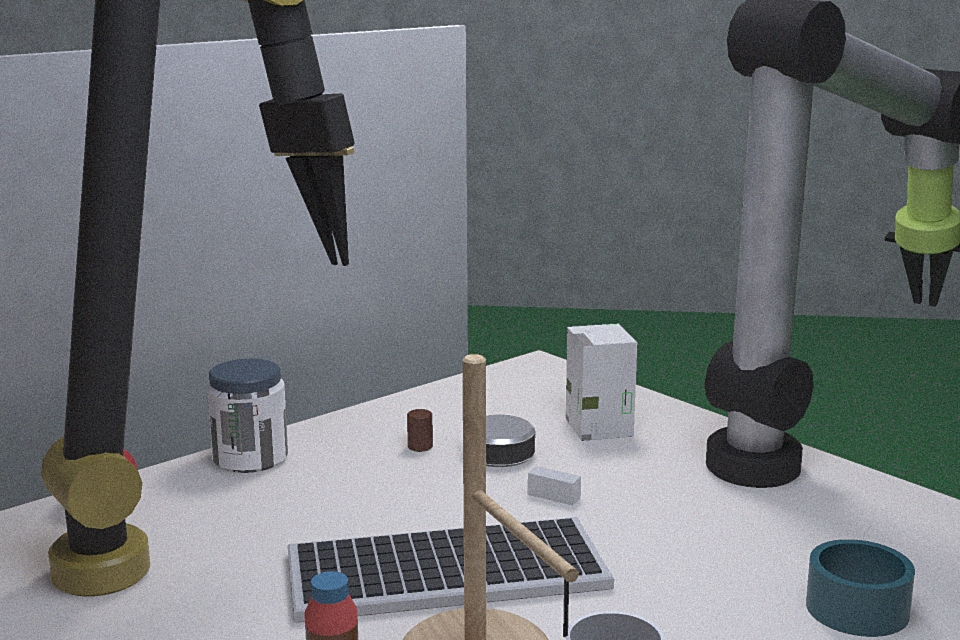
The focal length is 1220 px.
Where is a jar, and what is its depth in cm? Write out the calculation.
Pixel: (247, 415)
Opposite edges: (244, 359), (250, 472)
Apparent size = √((250 - 244)² + (472 - 359)²) = 113 px
True size ≈ 13.2 cm
Distance from the camera = focal length · true size / apparent size = 1220 · 13.2 / 113 = 142.5 cm
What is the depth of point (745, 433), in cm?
138.3
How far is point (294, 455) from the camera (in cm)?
146.6
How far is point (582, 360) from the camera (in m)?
1.475
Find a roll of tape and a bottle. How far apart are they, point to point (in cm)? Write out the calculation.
Roll of tape: at (859, 599), depth ≈ 107.8 cm
Bottle: at (331, 609), depth ≈ 99.0 cm
Gap across the image ≈ 45.4 cm
Depth gap = 107.8 - 99.0 = 8.8 cm
Distance = √(gap across the image² + depth gap²) = √(45.4² + 8.8²) = 46.2 cm
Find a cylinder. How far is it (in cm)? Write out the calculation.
Pixel: (420, 430)
Opposite edges: (420, 409), (420, 451)
Apparent size = 451 - 409 = 42 px
True size ≈ 5.1 cm
Distance from the camera = focal length · true size / apparent size = 1220 · 5.1 / 42 = 148.1 cm
